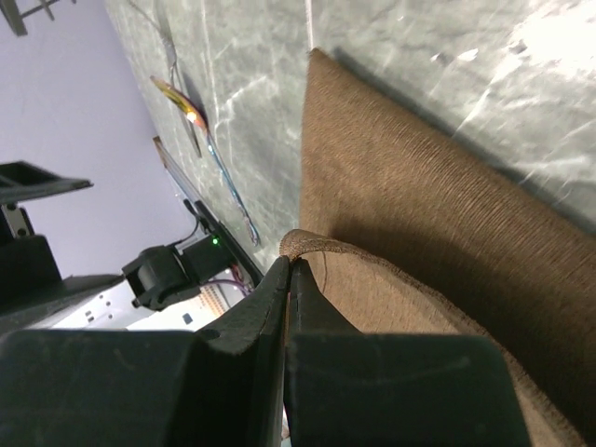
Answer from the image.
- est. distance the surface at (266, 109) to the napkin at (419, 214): 14 centimetres
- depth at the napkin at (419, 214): 13 centimetres
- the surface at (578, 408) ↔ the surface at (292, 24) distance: 18 centimetres
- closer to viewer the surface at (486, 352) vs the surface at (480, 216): The surface at (486, 352)
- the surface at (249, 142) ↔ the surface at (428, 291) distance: 20 centimetres
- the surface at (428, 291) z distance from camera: 14 centimetres
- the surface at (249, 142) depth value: 29 centimetres
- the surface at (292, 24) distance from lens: 17 centimetres
